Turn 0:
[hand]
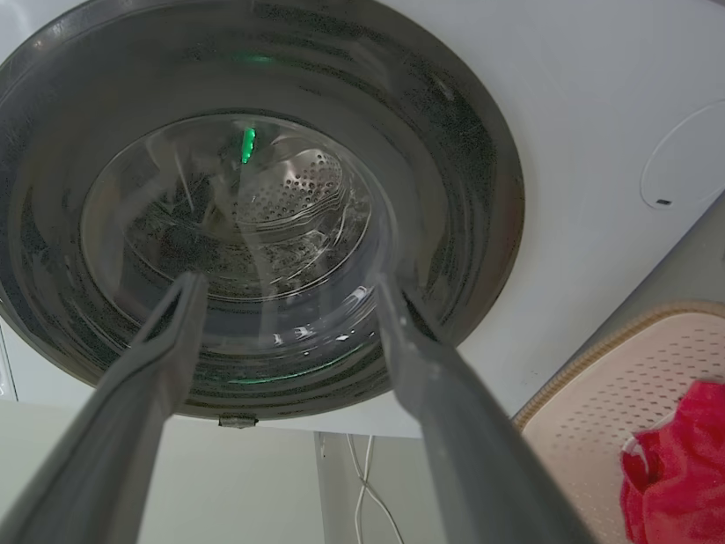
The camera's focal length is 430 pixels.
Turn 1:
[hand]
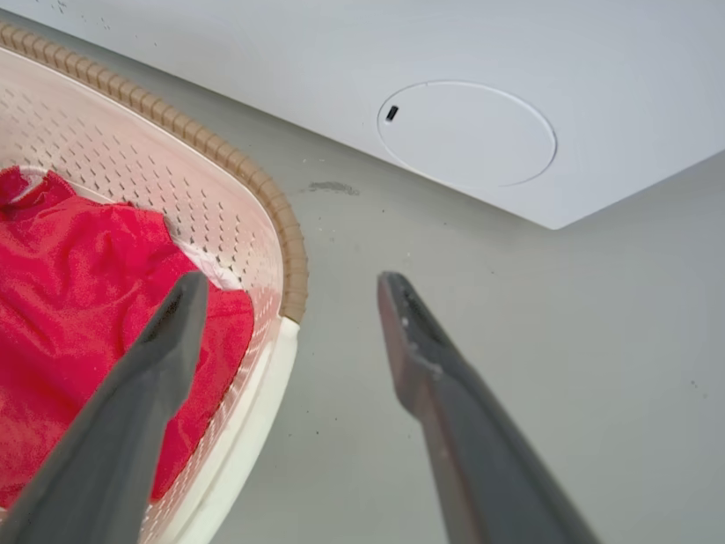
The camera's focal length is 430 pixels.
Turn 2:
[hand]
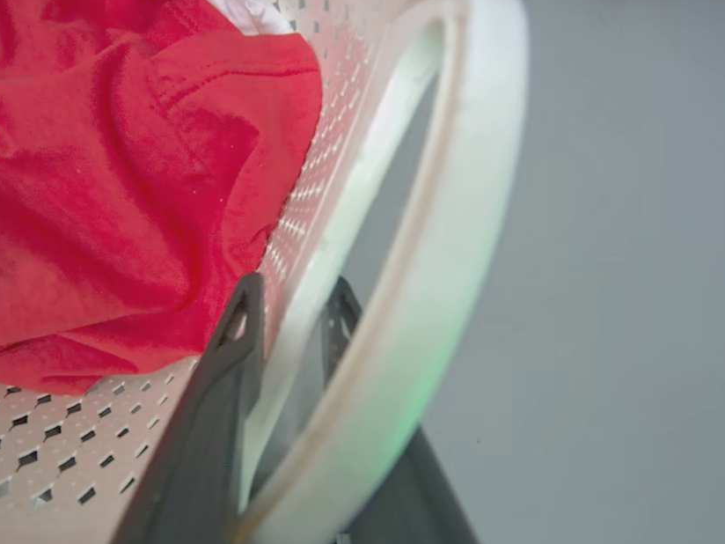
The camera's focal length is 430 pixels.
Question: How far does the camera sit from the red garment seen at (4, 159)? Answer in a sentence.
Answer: It's roughly 5.9 in from the lens.

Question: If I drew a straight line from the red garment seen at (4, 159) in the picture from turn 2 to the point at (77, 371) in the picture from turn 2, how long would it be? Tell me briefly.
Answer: Straight line: 3.7 in.

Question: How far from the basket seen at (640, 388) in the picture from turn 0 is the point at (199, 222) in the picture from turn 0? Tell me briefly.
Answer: Around 19.5 in, point to point.

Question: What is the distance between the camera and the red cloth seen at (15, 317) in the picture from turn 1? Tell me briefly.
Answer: Around 9.8 in.

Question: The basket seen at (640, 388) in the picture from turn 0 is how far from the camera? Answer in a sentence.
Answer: It's about 20.1 in away.

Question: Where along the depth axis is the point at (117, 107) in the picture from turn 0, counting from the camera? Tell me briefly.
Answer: Estimated at 11.1 in.

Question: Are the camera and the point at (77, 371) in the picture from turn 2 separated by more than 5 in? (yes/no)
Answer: Yes

